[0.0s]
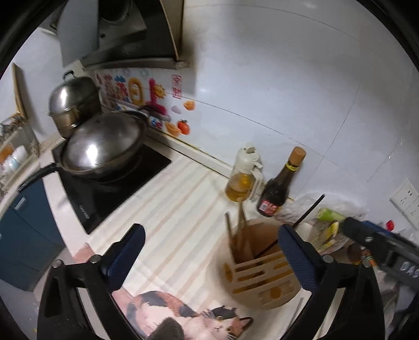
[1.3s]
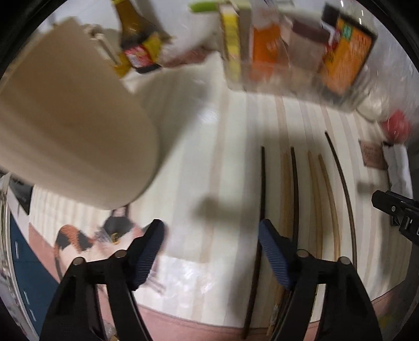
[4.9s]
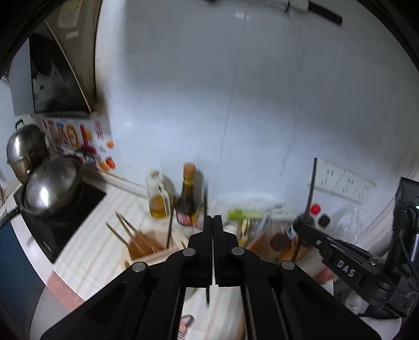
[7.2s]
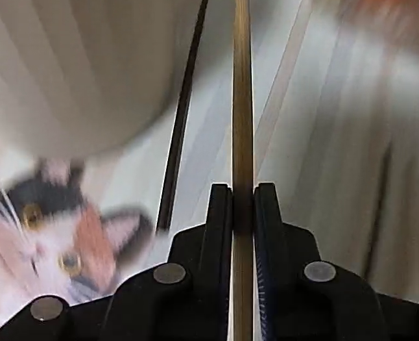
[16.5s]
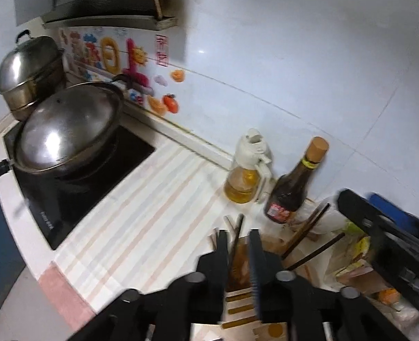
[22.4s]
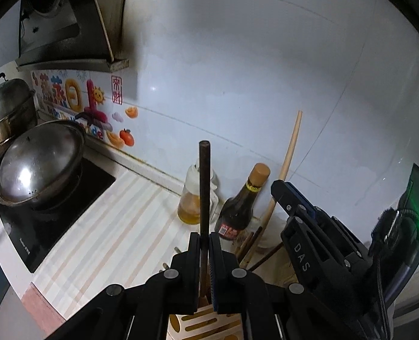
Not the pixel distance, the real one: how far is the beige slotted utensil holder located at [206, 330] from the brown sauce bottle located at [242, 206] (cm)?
26.0 cm
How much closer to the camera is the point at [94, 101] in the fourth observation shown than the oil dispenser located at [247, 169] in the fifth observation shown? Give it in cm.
20.1 cm
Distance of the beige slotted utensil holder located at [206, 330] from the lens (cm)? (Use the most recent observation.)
15.6 cm
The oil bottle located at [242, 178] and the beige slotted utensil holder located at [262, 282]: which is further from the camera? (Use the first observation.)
the oil bottle
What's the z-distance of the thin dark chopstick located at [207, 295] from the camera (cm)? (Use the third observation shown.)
34.9 cm
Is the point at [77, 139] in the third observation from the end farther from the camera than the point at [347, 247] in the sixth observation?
yes
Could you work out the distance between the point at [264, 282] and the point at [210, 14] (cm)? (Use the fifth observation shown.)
40.4 cm
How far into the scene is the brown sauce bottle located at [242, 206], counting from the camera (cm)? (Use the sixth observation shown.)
38.0 cm
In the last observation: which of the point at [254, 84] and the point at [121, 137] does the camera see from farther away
the point at [121, 137]
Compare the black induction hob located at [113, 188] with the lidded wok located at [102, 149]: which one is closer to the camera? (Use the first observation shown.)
the lidded wok
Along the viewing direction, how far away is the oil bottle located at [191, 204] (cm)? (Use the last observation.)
42.1 cm
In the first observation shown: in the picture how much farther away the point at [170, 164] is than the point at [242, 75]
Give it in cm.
25.8 cm
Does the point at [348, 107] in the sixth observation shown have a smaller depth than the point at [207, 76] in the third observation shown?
yes
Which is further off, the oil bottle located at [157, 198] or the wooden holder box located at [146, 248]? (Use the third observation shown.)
the oil bottle
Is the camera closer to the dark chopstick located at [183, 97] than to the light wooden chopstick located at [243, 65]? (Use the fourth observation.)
no
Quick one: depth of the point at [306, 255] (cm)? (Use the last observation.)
8.9 cm
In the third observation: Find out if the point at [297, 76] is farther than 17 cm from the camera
yes
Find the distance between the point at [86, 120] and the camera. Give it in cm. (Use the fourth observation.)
22.0 cm
